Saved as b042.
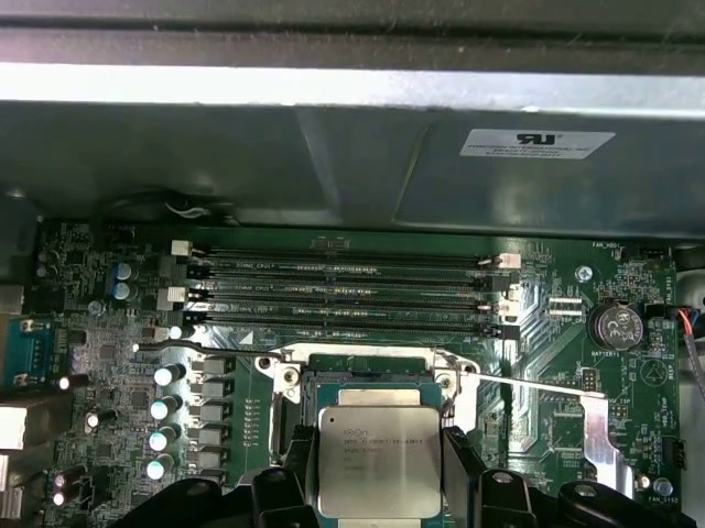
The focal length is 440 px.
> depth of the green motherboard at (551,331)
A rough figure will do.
20 cm
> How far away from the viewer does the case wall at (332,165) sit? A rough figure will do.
12 cm
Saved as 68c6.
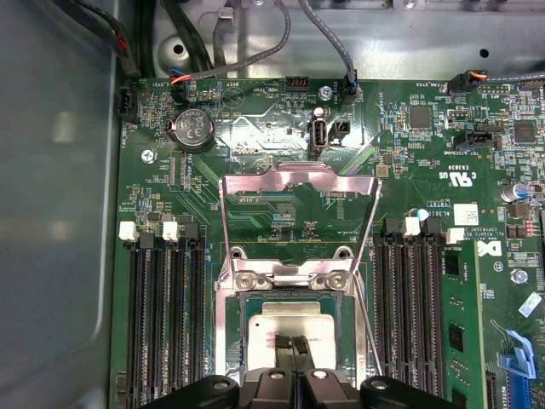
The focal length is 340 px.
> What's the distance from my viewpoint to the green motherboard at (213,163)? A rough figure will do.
18 cm
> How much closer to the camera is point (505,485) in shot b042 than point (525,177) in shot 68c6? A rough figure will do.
8 cm
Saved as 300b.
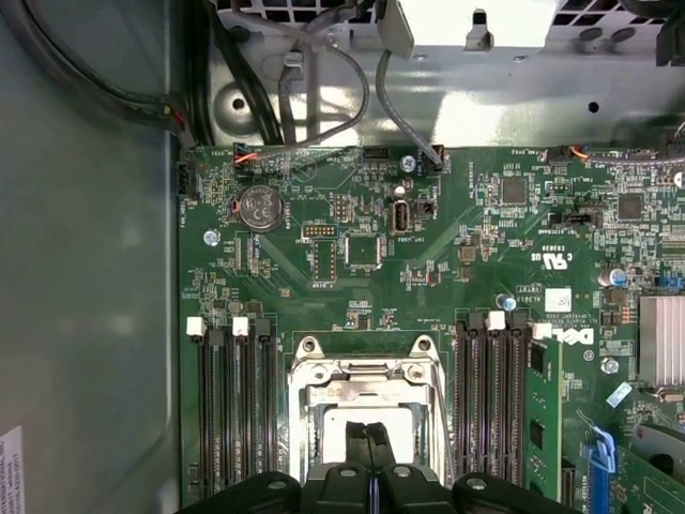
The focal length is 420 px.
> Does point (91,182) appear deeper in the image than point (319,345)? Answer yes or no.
no
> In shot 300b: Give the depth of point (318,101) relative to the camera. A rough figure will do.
22 cm
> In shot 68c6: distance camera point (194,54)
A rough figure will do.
20 cm
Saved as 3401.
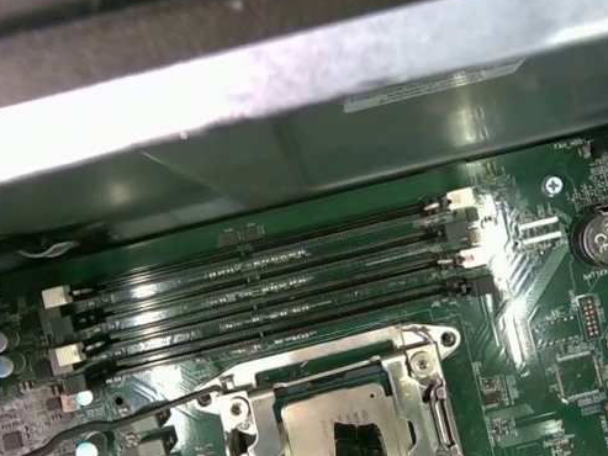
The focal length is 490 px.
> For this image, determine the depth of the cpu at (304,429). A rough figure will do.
17 cm
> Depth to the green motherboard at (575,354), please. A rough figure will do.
18 cm
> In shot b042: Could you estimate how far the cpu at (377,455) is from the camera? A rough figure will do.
15 cm
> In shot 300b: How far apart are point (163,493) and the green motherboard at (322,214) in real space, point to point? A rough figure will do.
15 cm
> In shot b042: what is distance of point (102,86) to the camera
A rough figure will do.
6 cm
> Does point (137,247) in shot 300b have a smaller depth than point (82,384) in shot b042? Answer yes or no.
yes
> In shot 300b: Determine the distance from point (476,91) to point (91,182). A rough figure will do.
18 cm
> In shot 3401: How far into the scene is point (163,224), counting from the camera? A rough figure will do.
19 cm
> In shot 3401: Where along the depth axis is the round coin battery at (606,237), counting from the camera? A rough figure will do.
17 cm
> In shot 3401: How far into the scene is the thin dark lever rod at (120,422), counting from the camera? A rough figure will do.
18 cm
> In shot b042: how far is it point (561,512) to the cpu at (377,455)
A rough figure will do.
6 cm
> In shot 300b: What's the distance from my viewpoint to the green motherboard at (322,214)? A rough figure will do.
20 cm
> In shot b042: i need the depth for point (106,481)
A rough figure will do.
20 cm
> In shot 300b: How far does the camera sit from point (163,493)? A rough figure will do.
19 cm
